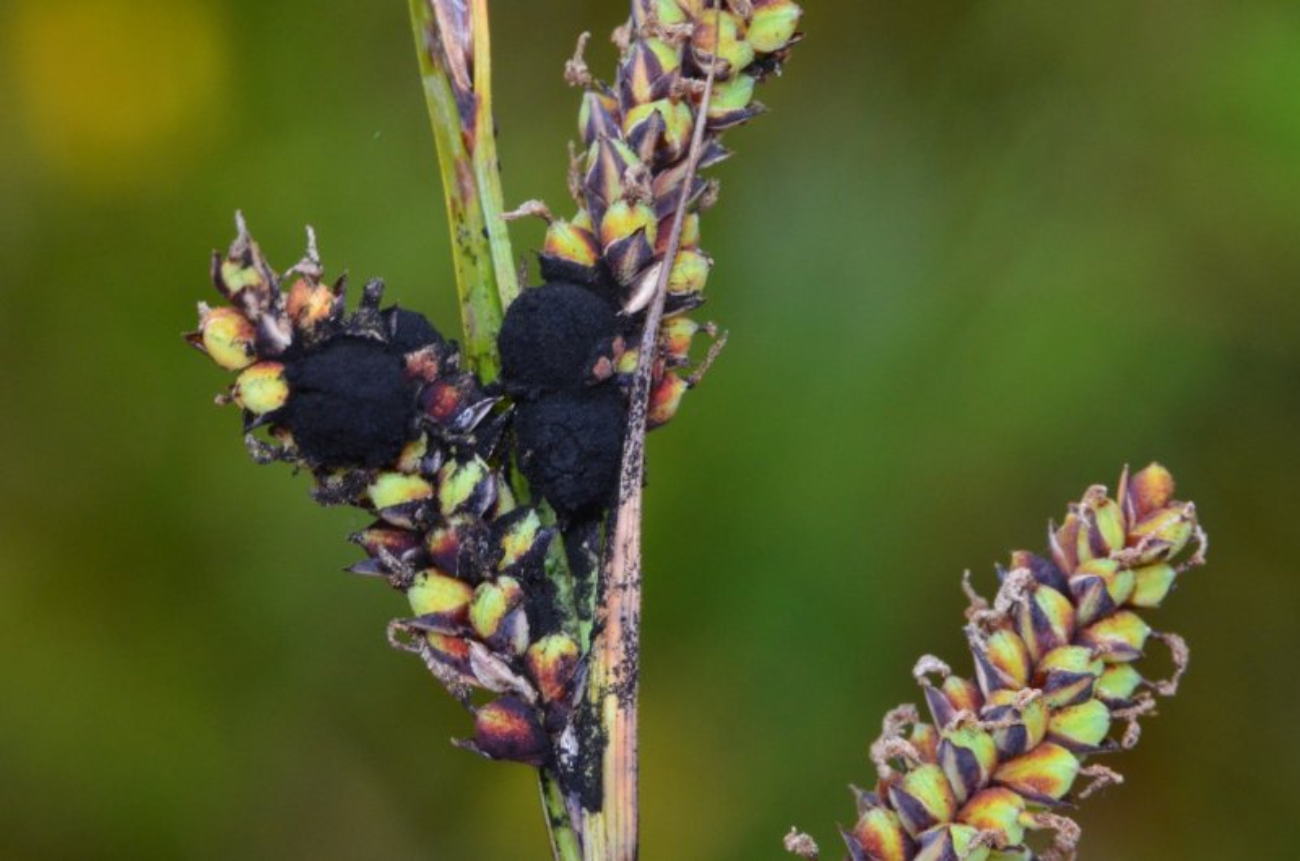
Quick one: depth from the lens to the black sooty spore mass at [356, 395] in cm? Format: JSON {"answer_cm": 6.1}
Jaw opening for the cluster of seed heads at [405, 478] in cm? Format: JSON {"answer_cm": 0.6}
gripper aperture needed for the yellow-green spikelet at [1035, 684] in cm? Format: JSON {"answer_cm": 0.6}
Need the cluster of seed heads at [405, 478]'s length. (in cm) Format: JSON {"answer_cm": 1.7}
